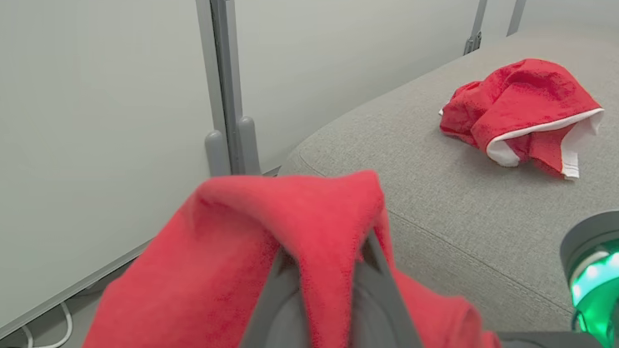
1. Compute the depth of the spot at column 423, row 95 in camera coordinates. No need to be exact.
roughly 66 cm
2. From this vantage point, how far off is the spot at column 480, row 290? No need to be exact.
roughly 38 cm
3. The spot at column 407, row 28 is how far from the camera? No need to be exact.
roughly 114 cm
